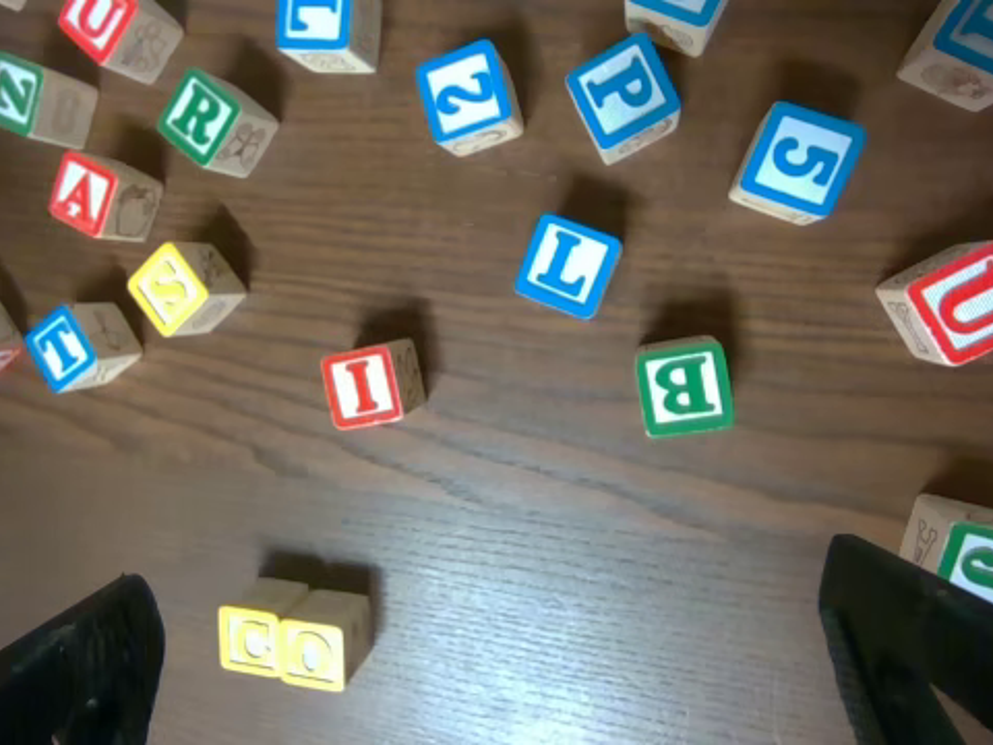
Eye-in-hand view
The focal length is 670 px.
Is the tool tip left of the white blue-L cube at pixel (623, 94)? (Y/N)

Y

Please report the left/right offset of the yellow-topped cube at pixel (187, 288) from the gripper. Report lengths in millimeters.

That's 118 mm left.

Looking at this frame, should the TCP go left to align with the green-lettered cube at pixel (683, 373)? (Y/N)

N

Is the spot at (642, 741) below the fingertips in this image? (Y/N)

Y.

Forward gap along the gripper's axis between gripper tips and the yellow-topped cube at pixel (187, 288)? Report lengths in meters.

That'd be 0.195 m.

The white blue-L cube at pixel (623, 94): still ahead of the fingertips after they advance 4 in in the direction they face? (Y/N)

Y

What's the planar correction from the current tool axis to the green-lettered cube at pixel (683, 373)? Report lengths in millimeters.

It's 74 mm right and 26 mm down.

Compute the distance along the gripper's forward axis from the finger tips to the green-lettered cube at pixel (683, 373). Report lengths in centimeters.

About 13.8 cm, forward only.

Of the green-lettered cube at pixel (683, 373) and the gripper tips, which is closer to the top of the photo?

The green-lettered cube at pixel (683, 373) is nearer the top of the photo than the gripper tips.

